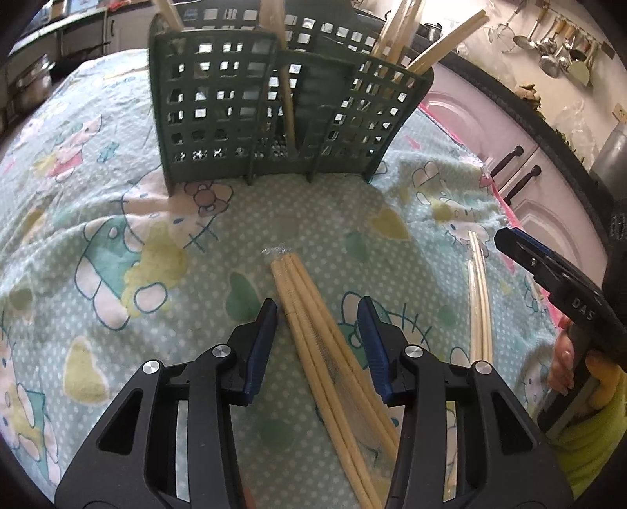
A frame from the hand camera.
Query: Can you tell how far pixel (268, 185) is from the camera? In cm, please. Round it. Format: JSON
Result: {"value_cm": 17}
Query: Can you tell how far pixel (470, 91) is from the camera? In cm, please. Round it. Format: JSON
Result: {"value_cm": 39}
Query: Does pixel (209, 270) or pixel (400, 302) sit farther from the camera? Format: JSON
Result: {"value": "pixel (400, 302)"}
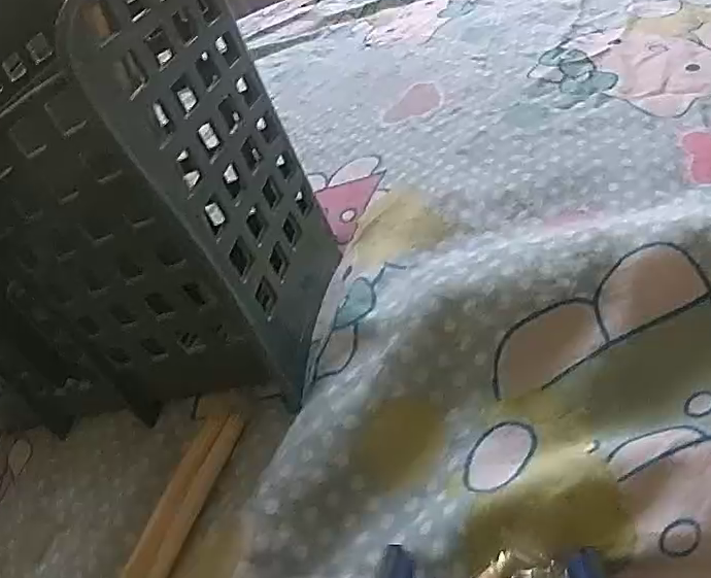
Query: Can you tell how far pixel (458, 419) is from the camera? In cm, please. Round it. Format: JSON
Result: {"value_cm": 14}
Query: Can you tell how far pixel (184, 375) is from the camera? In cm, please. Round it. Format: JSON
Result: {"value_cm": 18}
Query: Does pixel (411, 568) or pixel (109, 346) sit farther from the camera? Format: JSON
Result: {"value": "pixel (109, 346)"}
